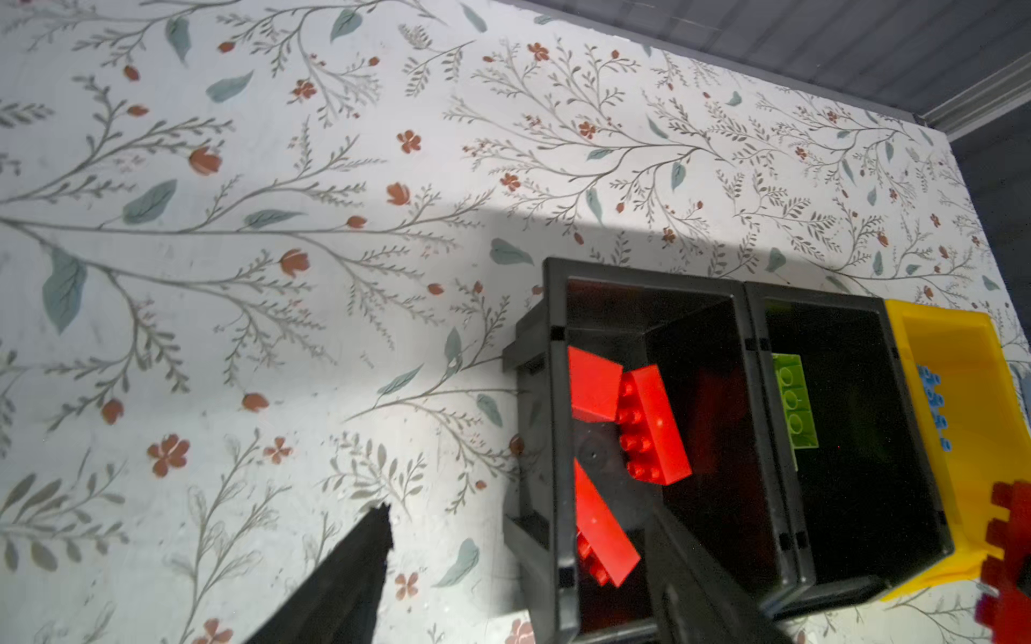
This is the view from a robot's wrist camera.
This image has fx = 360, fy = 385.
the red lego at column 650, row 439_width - 1.3 inches
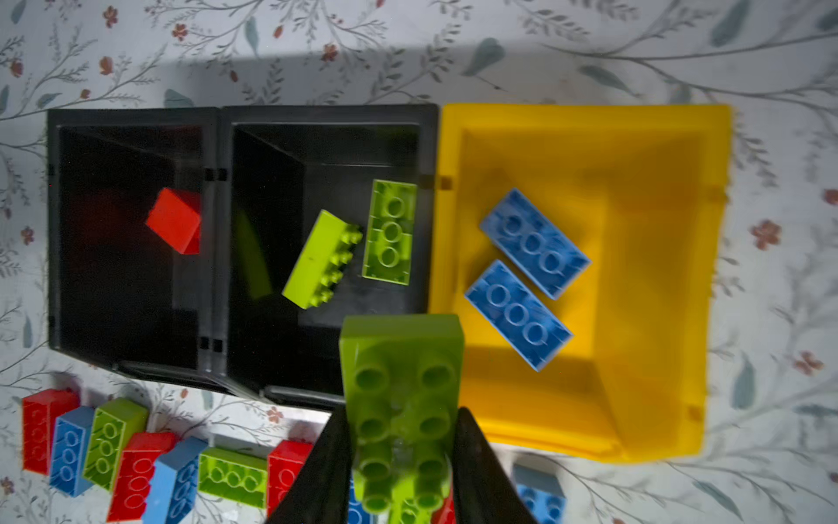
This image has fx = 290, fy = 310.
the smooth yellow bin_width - 4.7 inches
